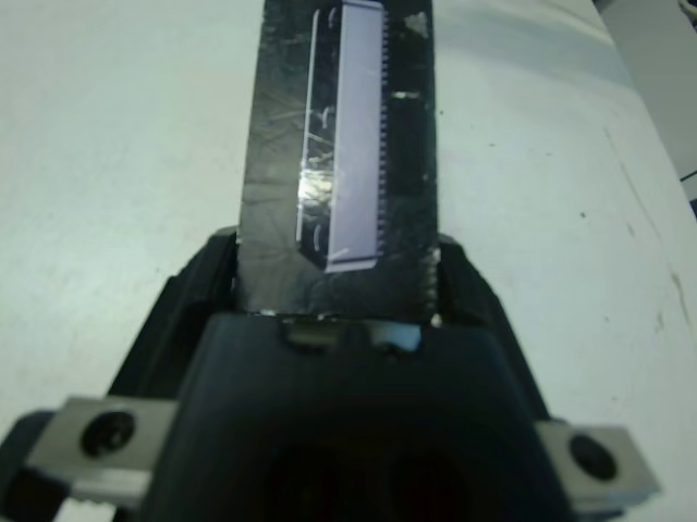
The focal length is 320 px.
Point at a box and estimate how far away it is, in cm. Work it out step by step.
Pixel: (338, 234)
Edges: (247, 157), (434, 161)
Apparent span = √((434 − 247)² + (161 − 157)²) = 187 px
Real span ≈ 5.7 cm
Distance = focal length × real span / apparent span = 320 × 5.7 / 187 = 9.8 cm
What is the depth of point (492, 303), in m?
0.079
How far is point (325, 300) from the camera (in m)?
0.084
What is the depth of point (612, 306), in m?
0.146
